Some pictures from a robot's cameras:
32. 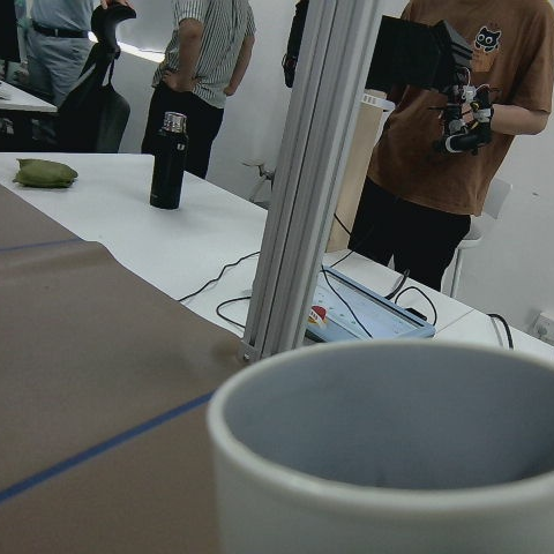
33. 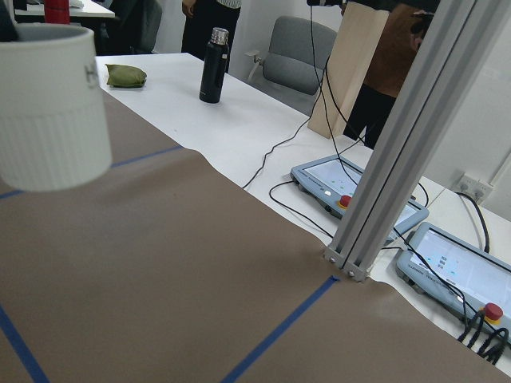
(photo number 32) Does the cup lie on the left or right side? right
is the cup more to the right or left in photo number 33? left
